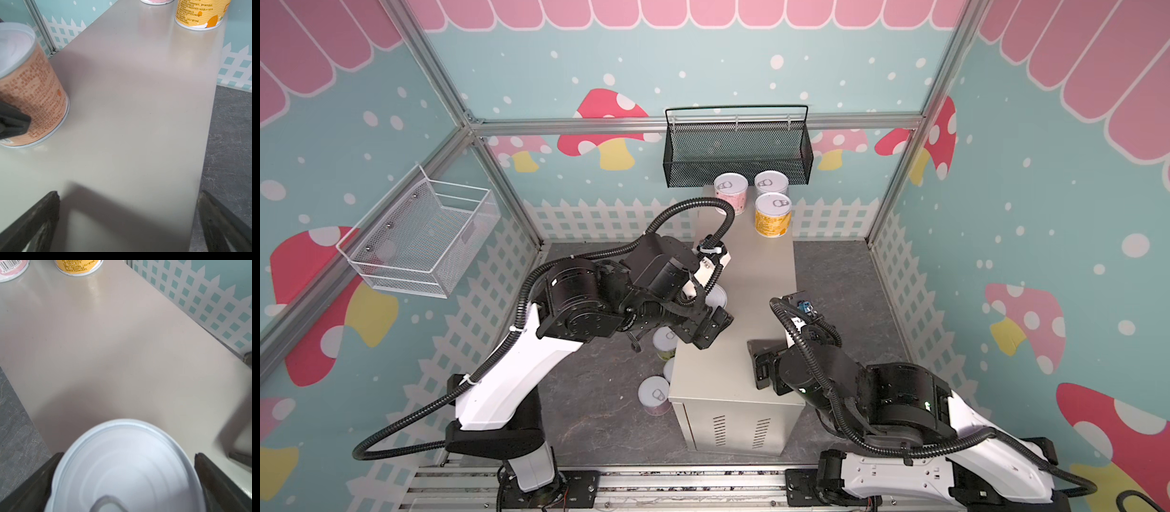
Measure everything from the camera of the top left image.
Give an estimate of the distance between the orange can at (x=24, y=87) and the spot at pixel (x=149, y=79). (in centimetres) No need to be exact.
12
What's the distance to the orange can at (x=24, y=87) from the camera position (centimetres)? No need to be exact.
9
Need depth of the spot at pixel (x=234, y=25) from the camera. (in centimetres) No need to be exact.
48
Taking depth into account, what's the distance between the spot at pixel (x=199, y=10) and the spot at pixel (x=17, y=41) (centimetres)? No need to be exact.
22
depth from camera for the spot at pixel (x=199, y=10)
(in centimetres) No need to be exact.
19
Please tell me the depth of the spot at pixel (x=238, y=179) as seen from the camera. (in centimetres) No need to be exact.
43
